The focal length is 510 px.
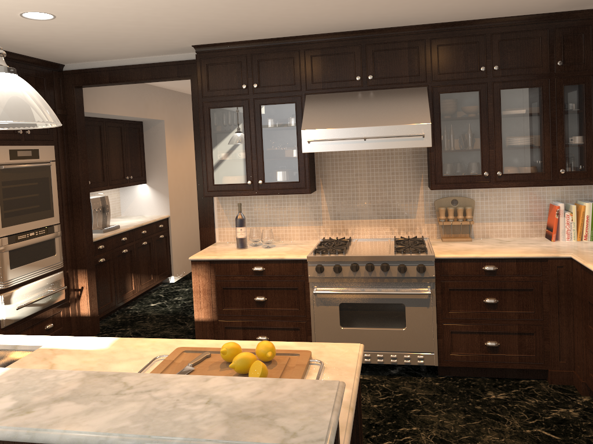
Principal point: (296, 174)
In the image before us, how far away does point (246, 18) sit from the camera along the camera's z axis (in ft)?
11.2

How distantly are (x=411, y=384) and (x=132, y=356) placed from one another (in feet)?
7.48

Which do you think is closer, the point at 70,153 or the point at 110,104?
the point at 70,153

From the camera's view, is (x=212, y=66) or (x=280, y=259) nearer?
(x=280, y=259)

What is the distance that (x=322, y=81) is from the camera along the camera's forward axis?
402 cm

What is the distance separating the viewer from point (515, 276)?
3.54 meters

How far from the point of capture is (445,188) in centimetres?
389

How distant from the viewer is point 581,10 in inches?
143

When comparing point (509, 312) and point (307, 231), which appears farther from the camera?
point (307, 231)

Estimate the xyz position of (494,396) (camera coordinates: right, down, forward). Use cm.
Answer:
(131, 148, 338)

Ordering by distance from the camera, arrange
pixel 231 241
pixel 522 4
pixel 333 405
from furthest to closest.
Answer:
pixel 231 241
pixel 522 4
pixel 333 405

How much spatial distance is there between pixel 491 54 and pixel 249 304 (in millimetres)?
2613

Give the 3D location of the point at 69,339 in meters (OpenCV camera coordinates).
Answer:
(-1.01, 0.74, 2.27)

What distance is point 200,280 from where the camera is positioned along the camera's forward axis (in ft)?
13.0

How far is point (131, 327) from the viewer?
5109 millimetres

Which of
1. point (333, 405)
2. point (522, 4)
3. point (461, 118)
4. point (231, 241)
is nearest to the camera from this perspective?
point (333, 405)

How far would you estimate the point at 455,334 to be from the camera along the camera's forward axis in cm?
365

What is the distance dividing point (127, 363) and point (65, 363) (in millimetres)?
255

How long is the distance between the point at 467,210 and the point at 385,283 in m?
0.93

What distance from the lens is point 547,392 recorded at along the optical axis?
3.41 m

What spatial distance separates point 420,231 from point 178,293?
11.1 feet

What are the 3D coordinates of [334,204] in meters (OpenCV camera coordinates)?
(0.32, 0.27, 4.35)

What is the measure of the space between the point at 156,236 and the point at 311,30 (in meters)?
3.70
